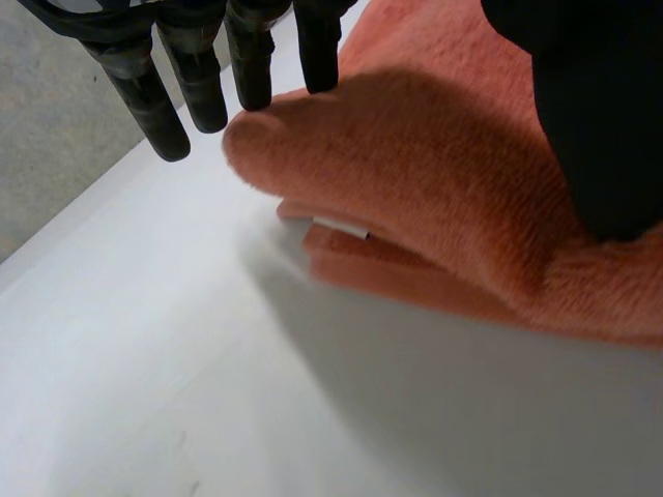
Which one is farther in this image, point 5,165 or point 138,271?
point 5,165

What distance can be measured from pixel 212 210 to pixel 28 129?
440mm

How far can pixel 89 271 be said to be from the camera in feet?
1.185

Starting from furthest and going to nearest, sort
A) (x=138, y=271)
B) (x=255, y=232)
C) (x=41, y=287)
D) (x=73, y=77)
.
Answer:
1. (x=73, y=77)
2. (x=41, y=287)
3. (x=138, y=271)
4. (x=255, y=232)

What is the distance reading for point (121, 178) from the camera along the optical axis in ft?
1.744

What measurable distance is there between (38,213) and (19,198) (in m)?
0.032

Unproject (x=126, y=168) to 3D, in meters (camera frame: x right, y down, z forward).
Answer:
(-0.282, -0.115, 0.555)

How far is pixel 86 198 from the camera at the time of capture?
578 mm

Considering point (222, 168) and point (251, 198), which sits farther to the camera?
point (222, 168)

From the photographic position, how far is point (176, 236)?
1.024 ft

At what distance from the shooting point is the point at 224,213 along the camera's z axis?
0.294m

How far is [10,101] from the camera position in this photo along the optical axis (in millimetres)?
540

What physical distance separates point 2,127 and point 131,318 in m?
0.473

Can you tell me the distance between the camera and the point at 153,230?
0.345 meters

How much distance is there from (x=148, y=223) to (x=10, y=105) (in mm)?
363

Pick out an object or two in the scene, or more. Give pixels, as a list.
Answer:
- small white tag (337, 224)

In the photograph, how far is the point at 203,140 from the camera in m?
0.439

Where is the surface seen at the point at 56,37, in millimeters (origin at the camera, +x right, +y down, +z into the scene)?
(-365, -284, 534)
